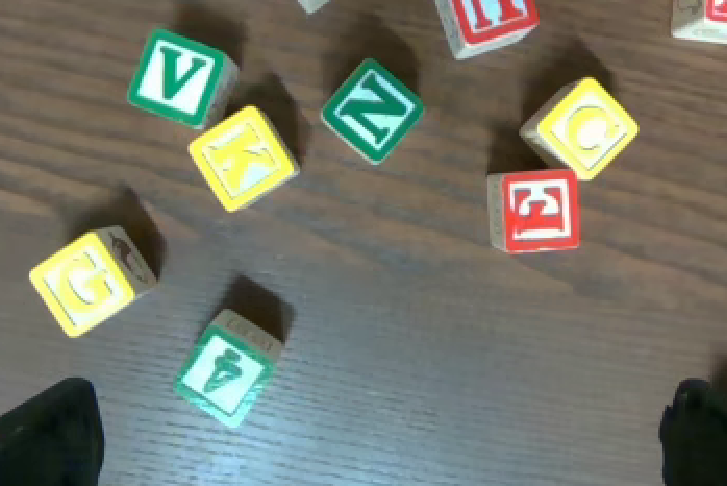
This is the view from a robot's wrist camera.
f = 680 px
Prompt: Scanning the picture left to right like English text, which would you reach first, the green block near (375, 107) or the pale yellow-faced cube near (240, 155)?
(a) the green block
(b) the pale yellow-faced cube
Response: b

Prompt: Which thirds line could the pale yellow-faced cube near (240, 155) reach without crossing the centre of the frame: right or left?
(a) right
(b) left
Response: b

